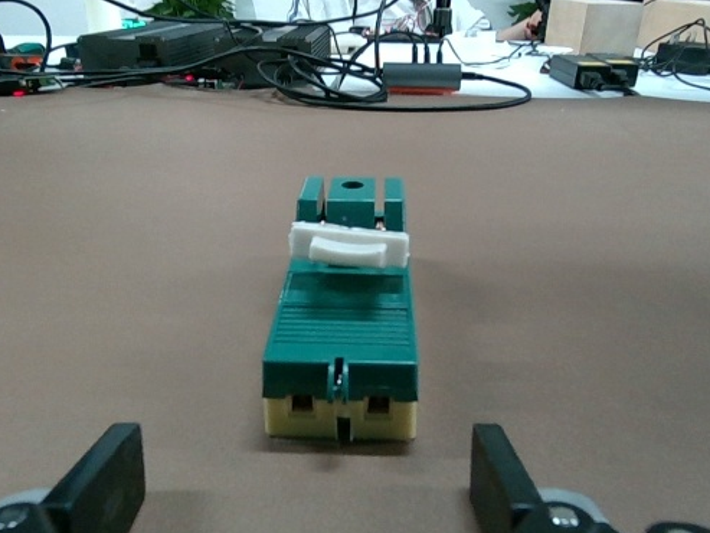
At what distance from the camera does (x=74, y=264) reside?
26.4cm

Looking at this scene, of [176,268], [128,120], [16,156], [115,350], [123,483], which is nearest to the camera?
[123,483]

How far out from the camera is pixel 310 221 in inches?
8.32

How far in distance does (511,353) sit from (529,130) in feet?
1.115

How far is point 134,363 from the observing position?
0.648 ft

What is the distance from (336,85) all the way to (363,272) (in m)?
0.493

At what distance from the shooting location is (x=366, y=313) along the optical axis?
17.3 centimetres

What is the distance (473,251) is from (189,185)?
19.1 cm

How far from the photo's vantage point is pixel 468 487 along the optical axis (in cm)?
15.1

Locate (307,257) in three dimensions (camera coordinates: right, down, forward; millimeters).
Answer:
(-15, -3, 180)

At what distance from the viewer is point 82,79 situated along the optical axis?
0.658 meters

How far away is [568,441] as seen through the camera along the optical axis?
0.165m

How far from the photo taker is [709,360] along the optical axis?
0.200 m

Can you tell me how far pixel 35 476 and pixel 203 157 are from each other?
29.8 cm

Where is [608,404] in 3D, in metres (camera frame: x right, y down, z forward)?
(0.081, 0.044, 0.180)

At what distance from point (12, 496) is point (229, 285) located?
117mm

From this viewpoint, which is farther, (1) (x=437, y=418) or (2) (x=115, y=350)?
(2) (x=115, y=350)

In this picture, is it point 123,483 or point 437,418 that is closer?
point 123,483

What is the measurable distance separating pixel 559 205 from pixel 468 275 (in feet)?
0.368

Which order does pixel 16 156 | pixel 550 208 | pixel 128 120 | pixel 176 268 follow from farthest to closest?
pixel 128 120
pixel 16 156
pixel 550 208
pixel 176 268

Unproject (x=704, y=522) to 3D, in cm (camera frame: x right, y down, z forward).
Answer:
(8.8, 6.4, 14.1)

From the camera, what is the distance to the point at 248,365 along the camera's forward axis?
0.198 meters

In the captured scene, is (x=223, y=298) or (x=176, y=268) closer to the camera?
(x=223, y=298)
